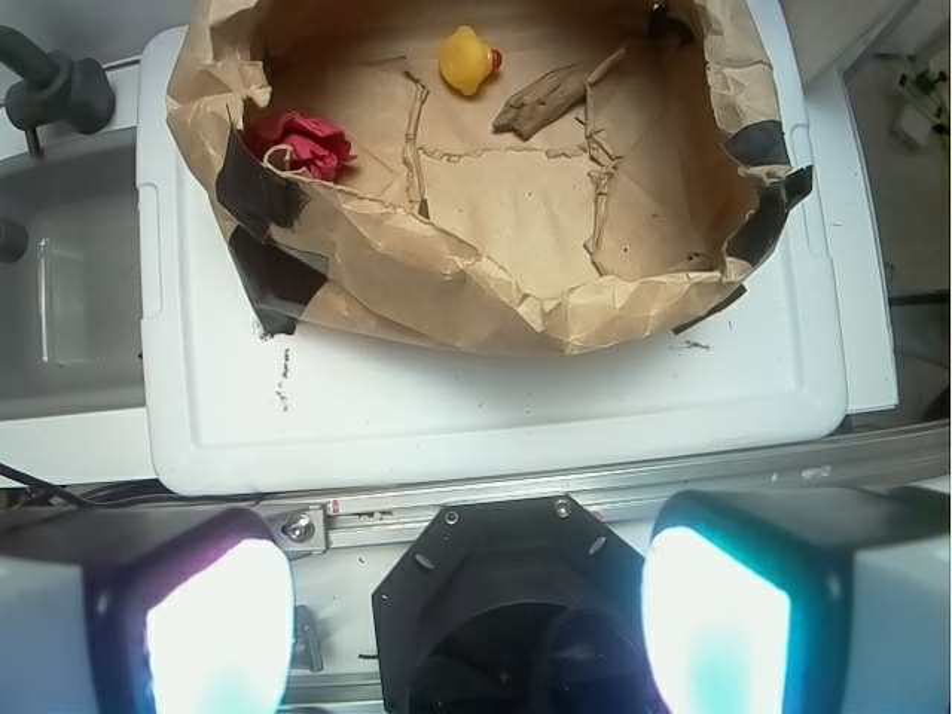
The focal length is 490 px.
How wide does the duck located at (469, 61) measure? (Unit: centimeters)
3.4 cm
